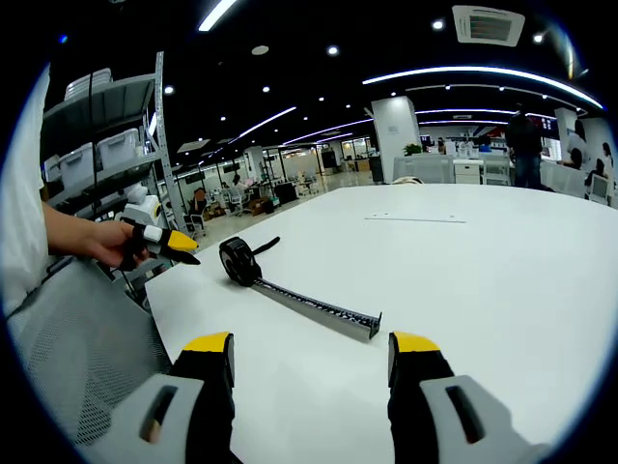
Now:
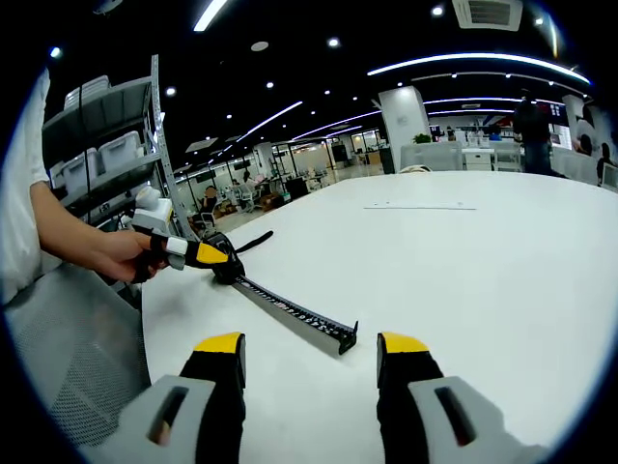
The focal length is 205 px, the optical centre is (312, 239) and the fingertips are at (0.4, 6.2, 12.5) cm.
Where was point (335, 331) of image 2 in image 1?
[363, 321]
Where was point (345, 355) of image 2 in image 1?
[373, 340]
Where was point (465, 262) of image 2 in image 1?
[460, 268]
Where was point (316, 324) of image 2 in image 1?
[345, 317]
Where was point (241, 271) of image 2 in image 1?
[259, 273]
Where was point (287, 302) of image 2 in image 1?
[313, 300]
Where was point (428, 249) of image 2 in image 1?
[428, 257]
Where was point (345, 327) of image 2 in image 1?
[370, 317]
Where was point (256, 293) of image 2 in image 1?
[279, 294]
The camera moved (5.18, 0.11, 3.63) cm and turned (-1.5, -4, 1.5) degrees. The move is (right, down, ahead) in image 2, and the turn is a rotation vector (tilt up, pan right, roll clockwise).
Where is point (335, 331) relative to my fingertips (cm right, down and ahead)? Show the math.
Same point in image 1: (363, 321)
Lens distortion: too large to triangulate
Depth ≈ 16.5 cm
Right of the camera ≈ 2.0 cm
Down from the camera ≈ 8.0 cm
From the fingertips = (right, down, depth) − fingertips = (2.0, 8.0, 16.5) − (0.4, 6.2, 12.5) = (1.6, 1.8, 4.0) cm
Between the fingers? no
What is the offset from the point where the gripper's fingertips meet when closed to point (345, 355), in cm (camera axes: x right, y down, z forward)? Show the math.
Same point in image 1: (373, 340)
Lens distortion: too large to triangulate
Depth ≈ 15.4 cm
Right of the camera ≈ 2.8 cm
Down from the camera ≈ 9.9 cm
From the fingertips = (right, down, depth) − fingertips = (2.8, 9.9, 15.4) − (0.4, 6.2, 12.5) = (2.4, 3.7, 2.9) cm
Between the fingers? no
